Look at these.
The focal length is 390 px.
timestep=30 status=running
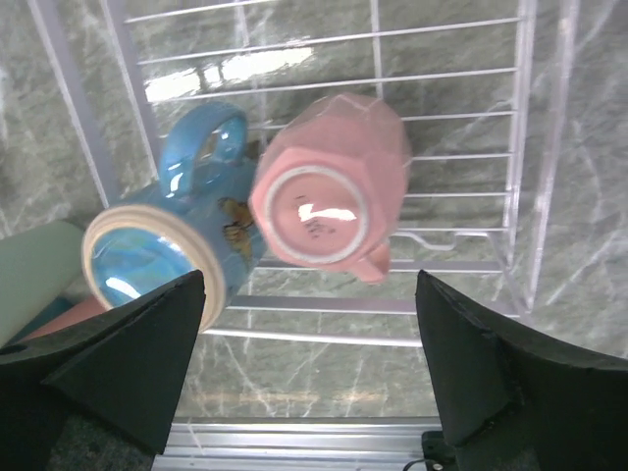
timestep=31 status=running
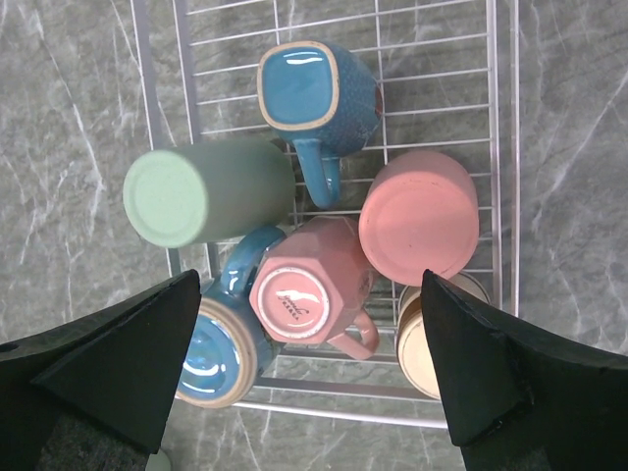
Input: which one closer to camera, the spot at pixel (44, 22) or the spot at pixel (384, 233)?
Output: The spot at pixel (384, 233).
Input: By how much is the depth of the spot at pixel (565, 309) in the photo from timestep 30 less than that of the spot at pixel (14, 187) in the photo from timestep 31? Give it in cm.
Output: 14.5 cm.
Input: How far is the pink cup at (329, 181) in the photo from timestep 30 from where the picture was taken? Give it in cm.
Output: Around 16.4 cm.
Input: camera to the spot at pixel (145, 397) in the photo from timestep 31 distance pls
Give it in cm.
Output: Around 10.7 cm.
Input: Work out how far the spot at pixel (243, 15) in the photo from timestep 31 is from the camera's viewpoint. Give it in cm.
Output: Around 37.4 cm.
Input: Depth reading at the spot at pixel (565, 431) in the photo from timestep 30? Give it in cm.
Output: Around 5.8 cm.
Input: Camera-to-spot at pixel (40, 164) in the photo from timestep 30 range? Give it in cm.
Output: Around 37.9 cm.
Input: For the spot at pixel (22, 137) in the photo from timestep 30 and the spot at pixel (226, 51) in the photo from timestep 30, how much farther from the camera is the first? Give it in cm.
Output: Around 7.0 cm.
